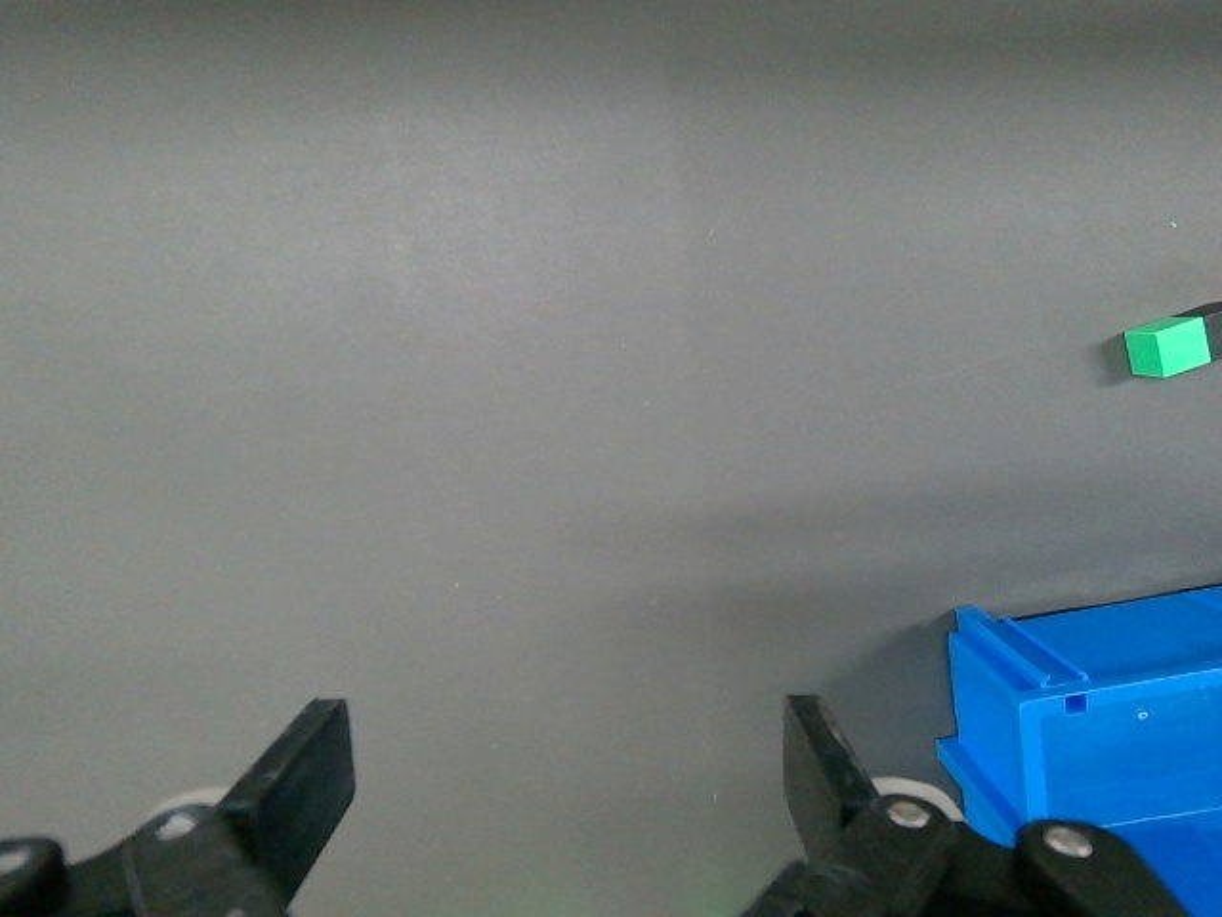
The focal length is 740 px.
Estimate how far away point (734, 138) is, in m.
0.54
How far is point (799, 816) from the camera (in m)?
0.14
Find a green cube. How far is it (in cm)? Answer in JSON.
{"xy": [1165, 348], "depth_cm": 53.1}
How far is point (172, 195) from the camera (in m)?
0.55
